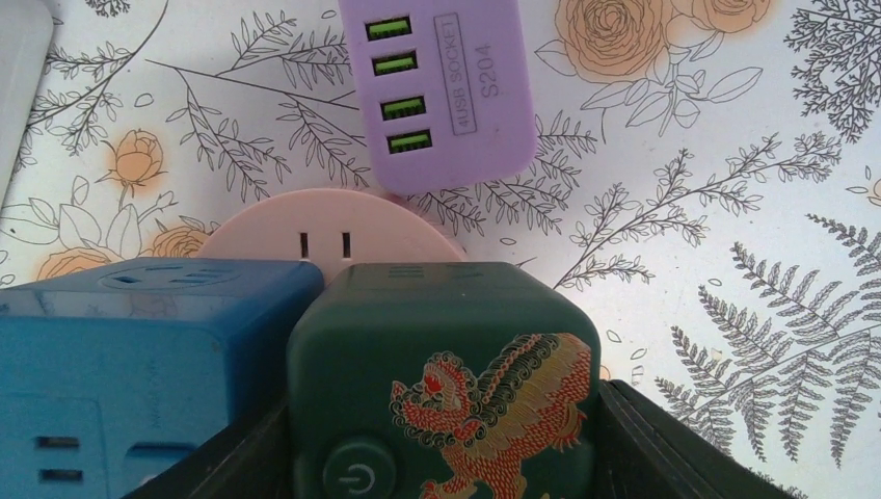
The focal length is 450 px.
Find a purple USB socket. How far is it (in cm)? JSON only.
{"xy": [441, 87], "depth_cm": 12.5}
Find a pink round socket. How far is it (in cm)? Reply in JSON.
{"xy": [334, 232], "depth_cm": 14.1}
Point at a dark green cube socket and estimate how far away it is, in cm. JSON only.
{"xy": [447, 364], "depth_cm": 7.6}
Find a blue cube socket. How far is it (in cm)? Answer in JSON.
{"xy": [135, 364], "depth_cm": 7.5}
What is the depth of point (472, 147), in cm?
12.8
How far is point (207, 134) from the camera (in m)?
0.156
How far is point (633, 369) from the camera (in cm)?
17.1
